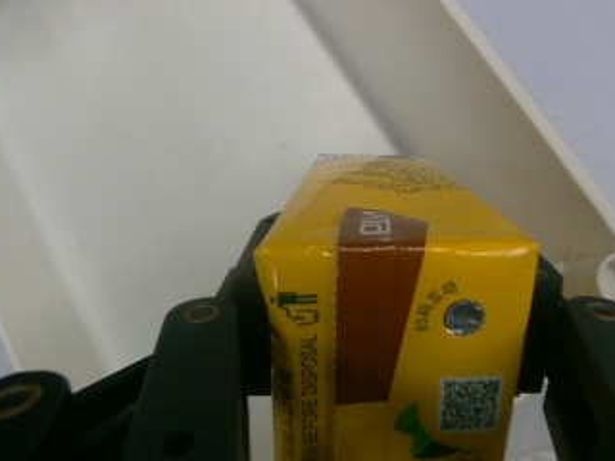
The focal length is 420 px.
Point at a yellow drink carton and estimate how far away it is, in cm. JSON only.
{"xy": [394, 317], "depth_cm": 6.9}
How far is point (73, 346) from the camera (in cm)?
18.5
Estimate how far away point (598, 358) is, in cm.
6.2
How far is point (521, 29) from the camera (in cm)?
22.1
